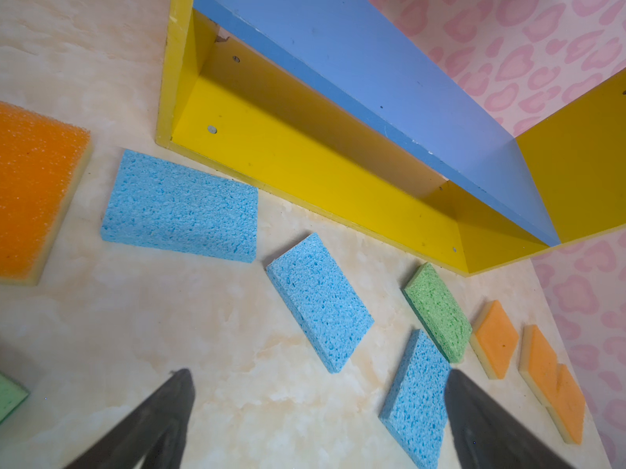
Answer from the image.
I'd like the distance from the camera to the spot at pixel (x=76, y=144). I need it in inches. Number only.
8
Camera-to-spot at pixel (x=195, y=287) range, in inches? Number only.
9
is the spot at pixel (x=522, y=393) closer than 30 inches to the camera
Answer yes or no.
yes
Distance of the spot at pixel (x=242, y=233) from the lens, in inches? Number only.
10
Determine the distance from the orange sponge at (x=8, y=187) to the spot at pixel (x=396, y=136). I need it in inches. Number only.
11
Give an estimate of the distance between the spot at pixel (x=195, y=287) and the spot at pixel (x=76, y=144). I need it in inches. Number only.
5
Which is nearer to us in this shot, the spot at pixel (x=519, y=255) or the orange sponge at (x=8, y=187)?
orange sponge at (x=8, y=187)
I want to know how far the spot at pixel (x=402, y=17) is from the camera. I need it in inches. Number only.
19
